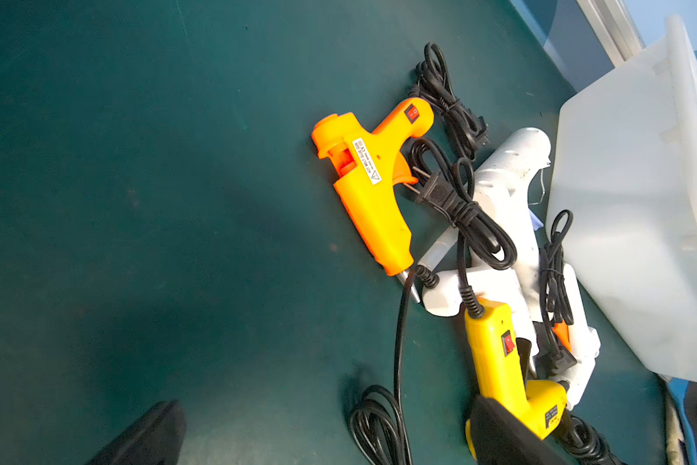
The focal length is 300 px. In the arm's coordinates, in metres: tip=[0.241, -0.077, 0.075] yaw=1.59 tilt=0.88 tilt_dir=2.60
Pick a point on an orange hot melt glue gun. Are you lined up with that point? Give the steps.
Orange hot melt glue gun: pixel (370, 163)
Going straight down, the gripper lands at: (266, 365)
Gap right in the image: about 0.050 m
Gap up in the image: about 0.103 m
Image right, in the arm's axes = (cos(yaw), sin(yaw)) = (cos(1.59), sin(1.59)) = (-0.019, 1.000)
Image up, in the arm's axes = (-sin(yaw), cos(yaw)) = (-1.000, -0.019)
Move = gap right * image right + gap up * image up = 0.050 * (-0.019, 1.000) + 0.103 * (-1.000, -0.019) = (-0.104, 0.048) m
New position = tip + move = (0.241, -0.077) + (-0.104, 0.048) = (0.137, -0.029) m
Distance to move = sqrt((-0.104)^2 + 0.048^2) = 0.115 m
Lined up (within 0.02 m)? 0.115 >= 0.02, so no
